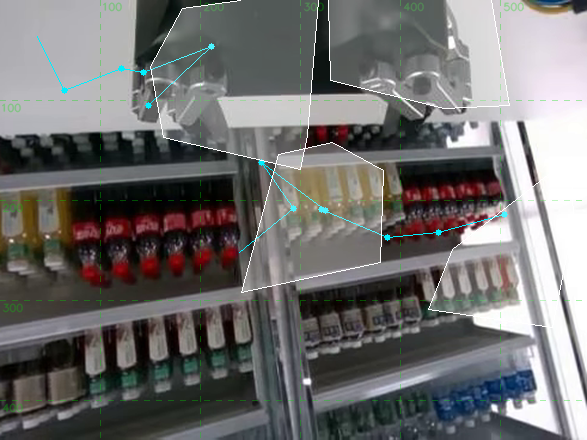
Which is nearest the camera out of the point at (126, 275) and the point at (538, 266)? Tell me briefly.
It's the point at (126, 275).
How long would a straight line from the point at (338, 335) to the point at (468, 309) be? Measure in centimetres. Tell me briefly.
That's roughly 49.1 centimetres.
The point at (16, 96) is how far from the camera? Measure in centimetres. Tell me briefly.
Estimated at 49.2 centimetres.
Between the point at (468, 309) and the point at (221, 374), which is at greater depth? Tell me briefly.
It would be the point at (468, 309).
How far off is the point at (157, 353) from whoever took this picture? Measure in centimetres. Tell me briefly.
Roughly 103.8 centimetres from the viewpoint.
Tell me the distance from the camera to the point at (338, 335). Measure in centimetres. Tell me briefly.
I'd estimate 117.8 centimetres.
